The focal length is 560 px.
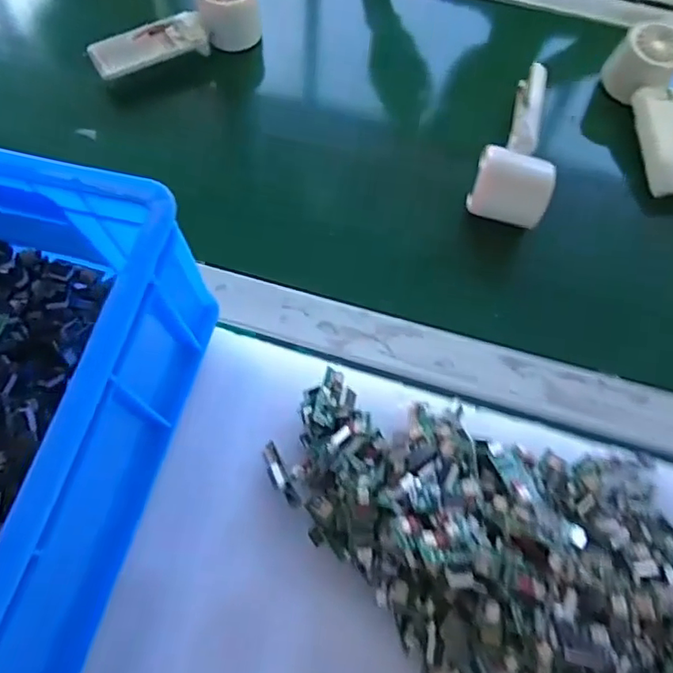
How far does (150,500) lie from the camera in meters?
0.341

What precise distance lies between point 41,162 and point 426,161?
0.749 meters

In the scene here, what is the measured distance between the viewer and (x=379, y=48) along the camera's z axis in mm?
852

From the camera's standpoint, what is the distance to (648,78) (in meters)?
0.488

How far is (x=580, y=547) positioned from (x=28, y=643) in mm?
266

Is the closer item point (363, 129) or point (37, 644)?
point (37, 644)

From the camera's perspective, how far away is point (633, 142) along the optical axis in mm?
507

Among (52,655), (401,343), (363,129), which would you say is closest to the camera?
(52,655)

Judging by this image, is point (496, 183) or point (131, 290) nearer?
point (131, 290)

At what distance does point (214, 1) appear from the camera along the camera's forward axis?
496mm

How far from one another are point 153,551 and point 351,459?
0.411 feet

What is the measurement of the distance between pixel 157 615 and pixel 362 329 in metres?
0.219

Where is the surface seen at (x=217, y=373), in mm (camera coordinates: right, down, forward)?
(-77, 21, 370)

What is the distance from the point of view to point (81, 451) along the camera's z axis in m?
0.246

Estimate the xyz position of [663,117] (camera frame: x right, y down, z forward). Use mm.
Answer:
(294, -198, 487)

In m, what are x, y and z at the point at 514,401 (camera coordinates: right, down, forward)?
(0.126, 0.043, 0.410)

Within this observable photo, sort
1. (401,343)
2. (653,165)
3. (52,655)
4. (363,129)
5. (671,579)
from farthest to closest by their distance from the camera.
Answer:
(363,129), (653,165), (401,343), (671,579), (52,655)

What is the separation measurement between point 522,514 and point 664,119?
389 millimetres

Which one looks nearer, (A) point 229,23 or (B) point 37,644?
(B) point 37,644

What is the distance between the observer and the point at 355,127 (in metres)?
0.897

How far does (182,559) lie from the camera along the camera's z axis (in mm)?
342

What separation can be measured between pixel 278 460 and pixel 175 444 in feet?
0.208

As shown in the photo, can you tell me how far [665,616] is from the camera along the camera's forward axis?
318 millimetres
